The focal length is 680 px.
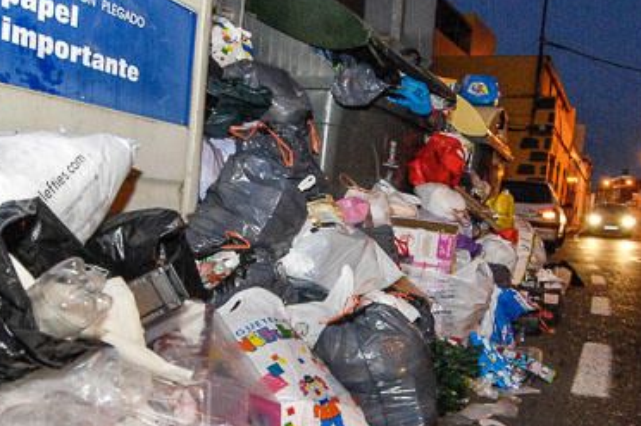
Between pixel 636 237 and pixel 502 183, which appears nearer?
pixel 502 183

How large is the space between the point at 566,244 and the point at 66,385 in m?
16.1

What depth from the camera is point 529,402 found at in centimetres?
360

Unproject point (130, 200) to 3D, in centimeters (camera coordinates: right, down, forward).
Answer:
(-75, -5, 272)

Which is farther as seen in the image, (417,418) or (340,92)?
(340,92)

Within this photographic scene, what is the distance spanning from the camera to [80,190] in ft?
6.50

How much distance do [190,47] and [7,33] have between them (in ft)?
3.03

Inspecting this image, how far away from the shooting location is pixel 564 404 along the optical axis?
11.8 feet

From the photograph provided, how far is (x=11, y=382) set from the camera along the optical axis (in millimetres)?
1572

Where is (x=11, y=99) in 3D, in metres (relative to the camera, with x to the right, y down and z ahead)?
(-0.98, -0.36, 2.21)

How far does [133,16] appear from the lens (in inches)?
104

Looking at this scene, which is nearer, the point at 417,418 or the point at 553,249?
the point at 417,418

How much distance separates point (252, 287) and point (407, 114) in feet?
10.6

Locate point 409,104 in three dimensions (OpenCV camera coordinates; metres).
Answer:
(0.73, -0.89, 5.63)

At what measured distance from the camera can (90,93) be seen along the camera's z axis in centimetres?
251

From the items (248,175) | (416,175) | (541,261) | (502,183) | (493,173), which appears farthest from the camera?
(502,183)

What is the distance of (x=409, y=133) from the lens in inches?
230

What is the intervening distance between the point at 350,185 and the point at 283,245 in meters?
1.44

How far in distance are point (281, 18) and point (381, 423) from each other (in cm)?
303

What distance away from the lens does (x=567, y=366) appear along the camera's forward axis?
4.39 metres

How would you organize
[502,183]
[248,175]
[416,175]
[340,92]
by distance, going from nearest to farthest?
[248,175] → [340,92] → [416,175] → [502,183]

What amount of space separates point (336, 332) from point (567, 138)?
31208 millimetres

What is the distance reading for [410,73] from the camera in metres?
5.41
